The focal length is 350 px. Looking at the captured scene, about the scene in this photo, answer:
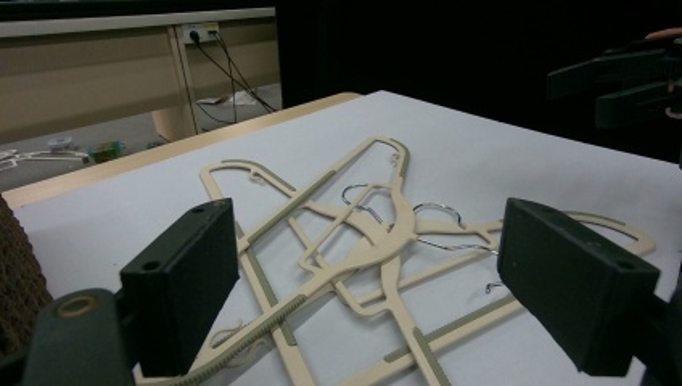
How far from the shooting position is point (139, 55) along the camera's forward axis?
143.8cm

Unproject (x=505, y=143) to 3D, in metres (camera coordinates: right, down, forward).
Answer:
(0.234, -0.070, 0.494)

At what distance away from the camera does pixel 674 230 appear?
1.080 ft

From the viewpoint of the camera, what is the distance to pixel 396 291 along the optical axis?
0.862ft

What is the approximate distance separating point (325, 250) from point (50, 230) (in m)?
0.264

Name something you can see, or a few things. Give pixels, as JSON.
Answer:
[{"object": "hangers", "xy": [362, 234]}]

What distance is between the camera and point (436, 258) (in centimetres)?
30.0

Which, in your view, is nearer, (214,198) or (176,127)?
(214,198)

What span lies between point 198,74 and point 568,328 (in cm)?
180.2

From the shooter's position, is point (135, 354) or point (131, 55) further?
point (131, 55)

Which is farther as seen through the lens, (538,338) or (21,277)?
(538,338)

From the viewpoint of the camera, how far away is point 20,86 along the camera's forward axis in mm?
1237

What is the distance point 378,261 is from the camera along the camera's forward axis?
29.2 centimetres

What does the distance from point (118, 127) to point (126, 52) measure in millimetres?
987

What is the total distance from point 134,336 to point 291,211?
0.957ft

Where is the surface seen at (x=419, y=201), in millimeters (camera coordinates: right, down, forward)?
(83, 9, 373)

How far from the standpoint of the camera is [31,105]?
1278 mm

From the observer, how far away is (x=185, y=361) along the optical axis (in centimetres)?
6.9
